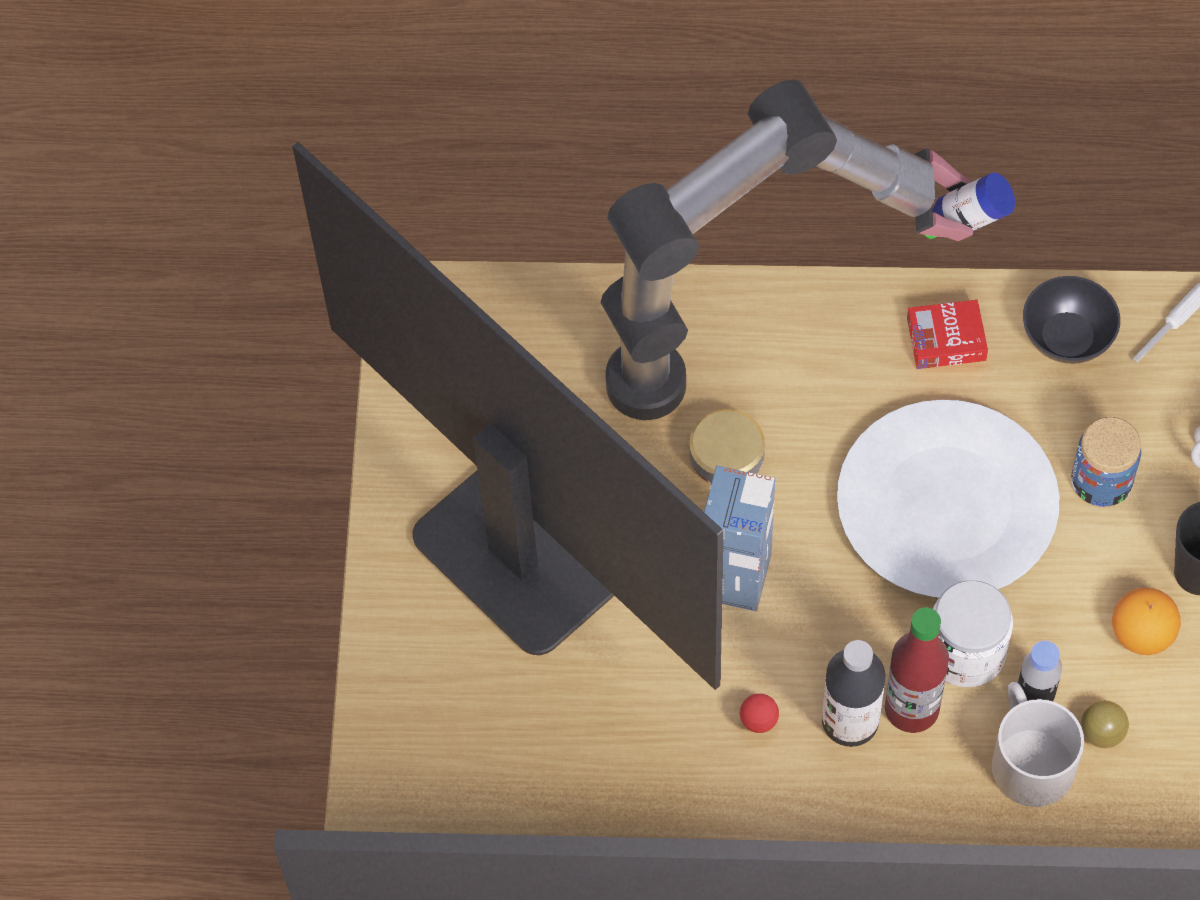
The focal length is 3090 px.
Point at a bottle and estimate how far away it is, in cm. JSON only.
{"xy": [917, 674], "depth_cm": 322.4}
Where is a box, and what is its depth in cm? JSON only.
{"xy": [743, 532], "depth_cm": 325.9}
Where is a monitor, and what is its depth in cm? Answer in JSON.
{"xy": [529, 450], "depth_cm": 319.1}
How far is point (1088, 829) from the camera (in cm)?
330.0
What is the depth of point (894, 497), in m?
3.481
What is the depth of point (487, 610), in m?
3.425
